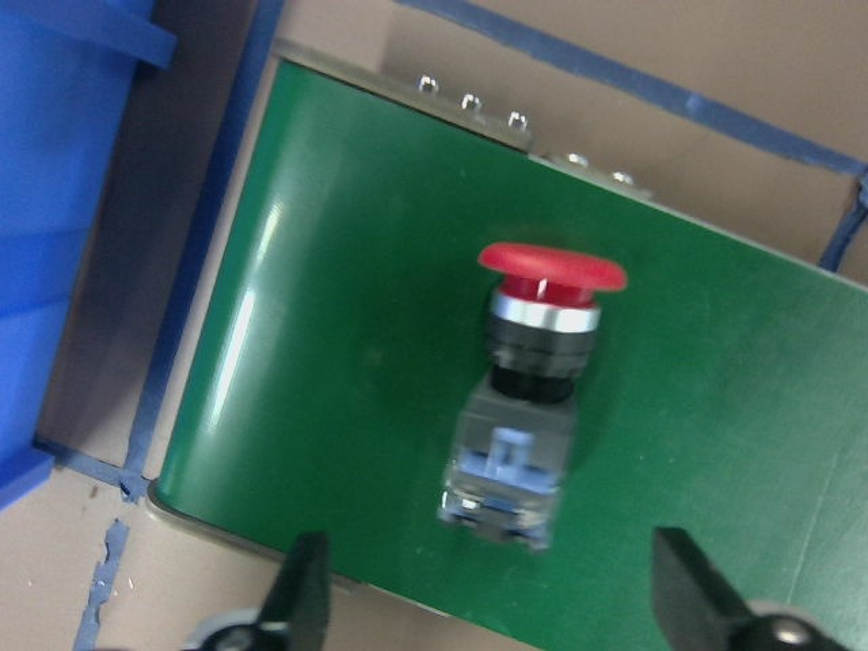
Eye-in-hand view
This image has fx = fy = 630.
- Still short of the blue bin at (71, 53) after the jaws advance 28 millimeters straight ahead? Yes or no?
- Yes.
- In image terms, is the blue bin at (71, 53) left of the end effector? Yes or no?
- Yes.
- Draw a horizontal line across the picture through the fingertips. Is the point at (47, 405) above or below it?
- Above.
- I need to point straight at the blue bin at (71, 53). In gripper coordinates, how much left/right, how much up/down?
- Left 131 millimeters; up 141 millimeters.
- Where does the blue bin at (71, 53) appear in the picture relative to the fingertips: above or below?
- Above.
